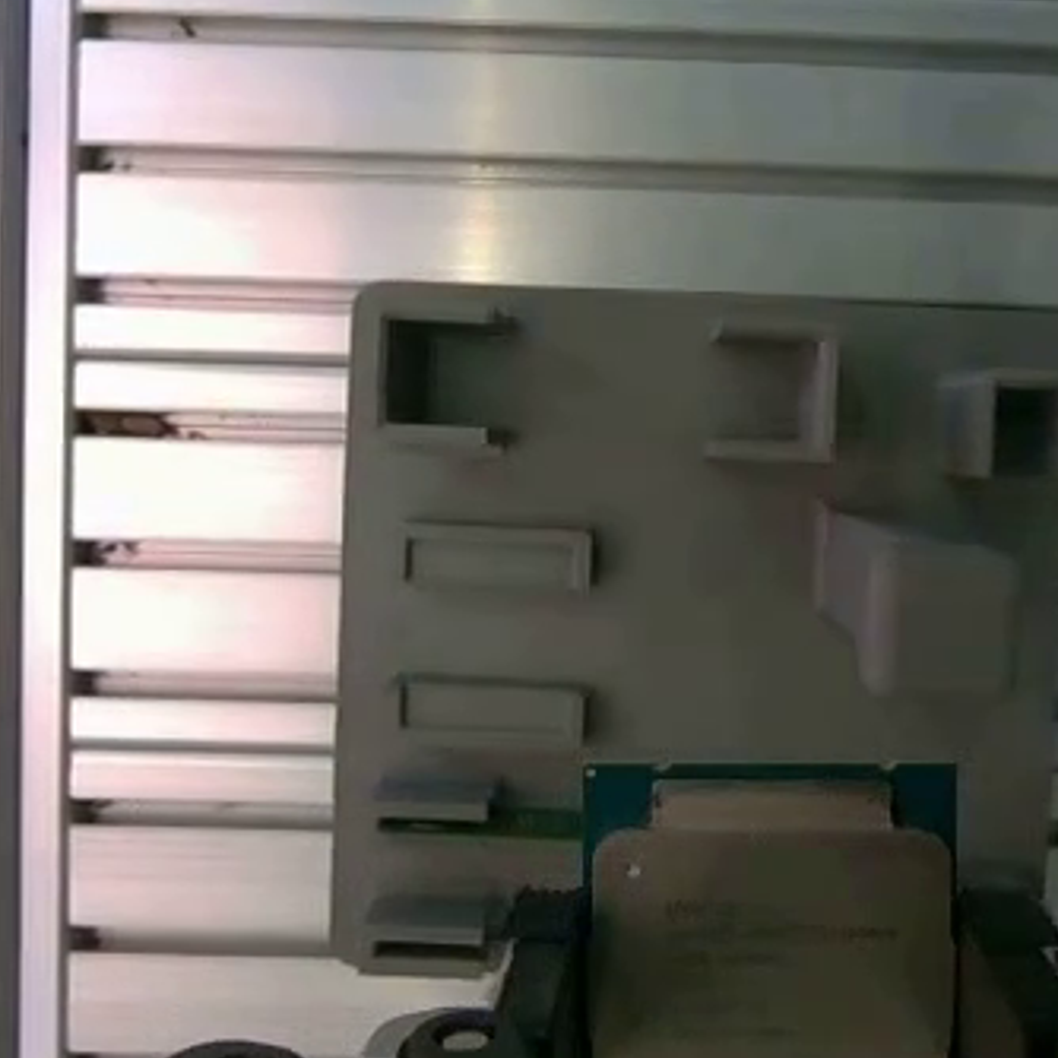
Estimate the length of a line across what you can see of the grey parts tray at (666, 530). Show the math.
Real span: about 21.4 cm
Edge pixels: (344, 626), (1053, 652)
Apparent span = sqrt((1053 - 344)^2 + (652 - 626)^2) = 709 px
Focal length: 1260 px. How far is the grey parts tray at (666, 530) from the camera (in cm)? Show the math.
Depth = focal length * real span / apparent span = 1260 * 21.4 / 709 = 38.0 cm
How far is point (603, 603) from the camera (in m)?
0.375
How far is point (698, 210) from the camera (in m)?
0.378
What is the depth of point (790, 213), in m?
0.379
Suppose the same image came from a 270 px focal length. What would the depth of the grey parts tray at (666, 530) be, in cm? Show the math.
Depth = focal length * real span / apparent span = 270 * 21.4 / 709 = 8.1 cm
